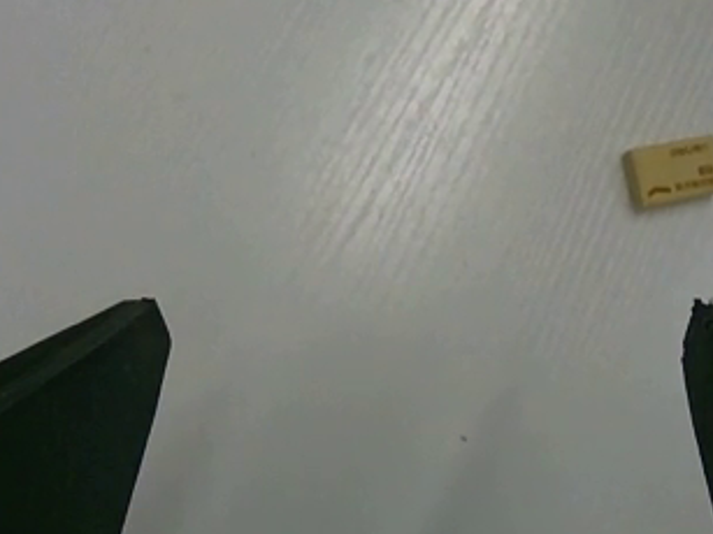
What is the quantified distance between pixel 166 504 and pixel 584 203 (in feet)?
0.603

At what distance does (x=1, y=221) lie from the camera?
1.093ft

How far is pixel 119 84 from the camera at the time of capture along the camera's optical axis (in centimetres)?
33.5

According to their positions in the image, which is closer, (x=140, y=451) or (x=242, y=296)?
(x=140, y=451)

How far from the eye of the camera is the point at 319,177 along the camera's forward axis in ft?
1.094

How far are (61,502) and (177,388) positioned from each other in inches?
8.39

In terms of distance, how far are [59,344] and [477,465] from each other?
227 mm

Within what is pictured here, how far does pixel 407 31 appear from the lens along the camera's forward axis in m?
0.335

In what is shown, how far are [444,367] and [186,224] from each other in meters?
0.106

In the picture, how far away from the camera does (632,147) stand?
0.333 m

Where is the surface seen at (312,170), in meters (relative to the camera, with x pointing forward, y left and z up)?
(0.334, 0.015, 0.035)

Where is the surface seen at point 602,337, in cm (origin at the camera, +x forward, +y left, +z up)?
(33.1, -9.1, -2.6)

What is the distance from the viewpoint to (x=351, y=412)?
331mm

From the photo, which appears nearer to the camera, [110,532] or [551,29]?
[110,532]

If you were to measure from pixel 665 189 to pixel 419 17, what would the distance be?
111 millimetres

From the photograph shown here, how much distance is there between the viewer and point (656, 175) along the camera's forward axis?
0.322 m

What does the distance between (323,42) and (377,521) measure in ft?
0.570

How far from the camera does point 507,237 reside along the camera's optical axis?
13.10 inches

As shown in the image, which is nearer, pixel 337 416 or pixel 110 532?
pixel 110 532

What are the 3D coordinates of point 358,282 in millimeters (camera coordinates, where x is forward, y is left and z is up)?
(332, -2, -5)

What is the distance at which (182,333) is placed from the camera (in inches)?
13.06
